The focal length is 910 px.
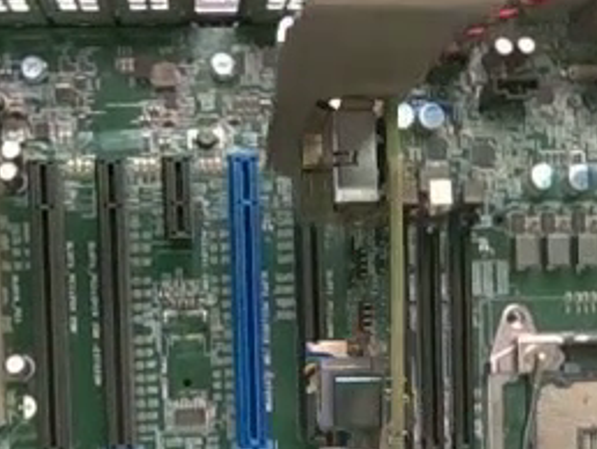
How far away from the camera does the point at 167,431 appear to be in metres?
0.28

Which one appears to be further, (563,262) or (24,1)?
(563,262)

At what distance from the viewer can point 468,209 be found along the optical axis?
285mm

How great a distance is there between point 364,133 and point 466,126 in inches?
7.03

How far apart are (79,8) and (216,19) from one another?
0.04 meters

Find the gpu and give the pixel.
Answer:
[345, 408]

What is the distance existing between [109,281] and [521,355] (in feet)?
0.44

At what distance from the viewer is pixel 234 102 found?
29.6 cm

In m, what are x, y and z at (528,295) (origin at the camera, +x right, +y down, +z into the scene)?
(0.075, 0.024, 0.301)

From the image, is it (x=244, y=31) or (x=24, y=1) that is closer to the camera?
(x=24, y=1)

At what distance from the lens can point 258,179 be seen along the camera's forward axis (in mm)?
291

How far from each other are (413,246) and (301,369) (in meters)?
0.05

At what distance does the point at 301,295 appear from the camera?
287 mm

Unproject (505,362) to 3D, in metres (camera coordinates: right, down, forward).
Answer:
(0.068, 0.045, 0.296)

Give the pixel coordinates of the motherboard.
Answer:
(114, 82)

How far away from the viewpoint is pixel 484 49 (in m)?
0.30

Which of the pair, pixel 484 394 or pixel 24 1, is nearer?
pixel 24 1

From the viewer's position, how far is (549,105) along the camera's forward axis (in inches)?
12.14

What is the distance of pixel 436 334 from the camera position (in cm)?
29.3
